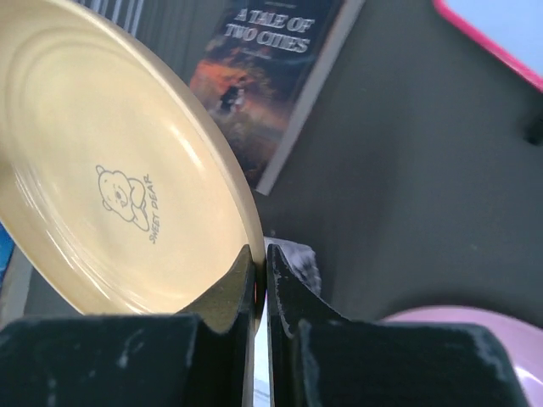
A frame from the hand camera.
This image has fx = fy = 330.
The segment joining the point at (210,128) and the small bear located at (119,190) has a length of 9.2 centimeters.
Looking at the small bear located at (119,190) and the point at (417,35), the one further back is the point at (417,35).
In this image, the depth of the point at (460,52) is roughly 26.6 centimeters.
